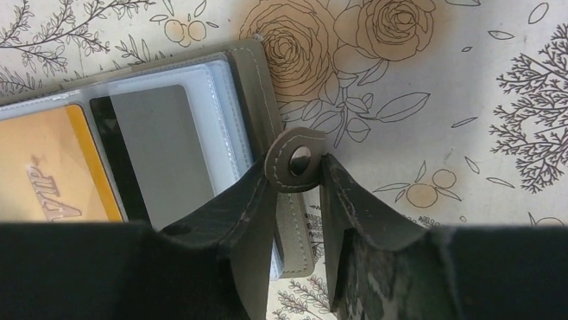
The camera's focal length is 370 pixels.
**If the centre marker had to be moved to sit on the gold card seen at (30, 153), should the marker go left or right?**
Left

**If the photo were rotated 360 degrees, which side would the gold card seen at (30, 153) end up on, right or left?**
Left

